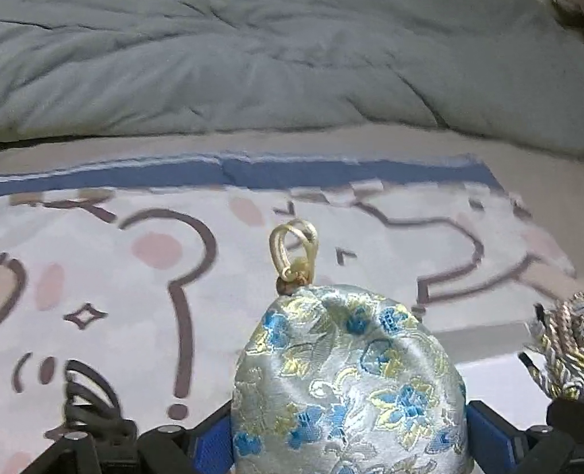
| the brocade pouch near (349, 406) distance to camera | 11.2 cm |
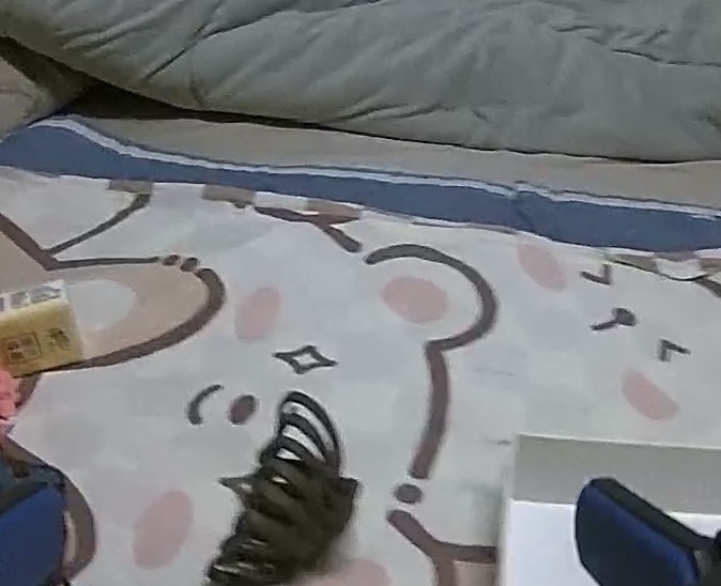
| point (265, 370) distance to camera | 48.1 cm |
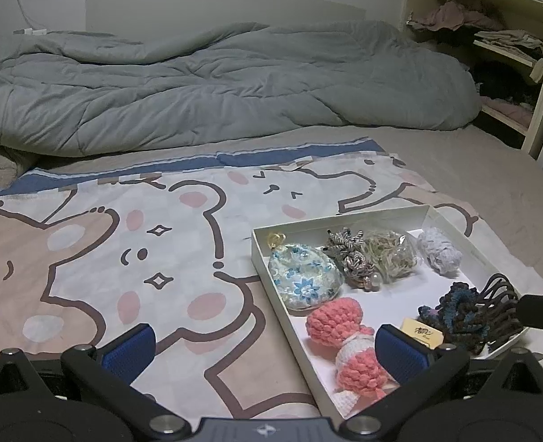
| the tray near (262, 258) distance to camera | 39.0 cm |
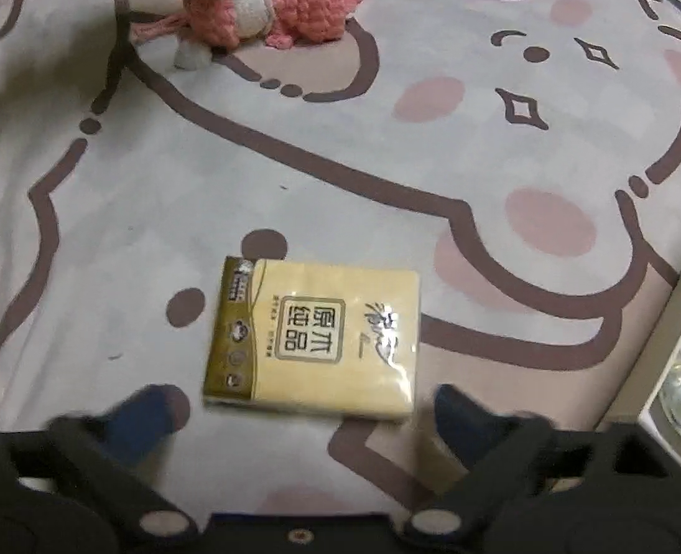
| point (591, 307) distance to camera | 19.1 cm |
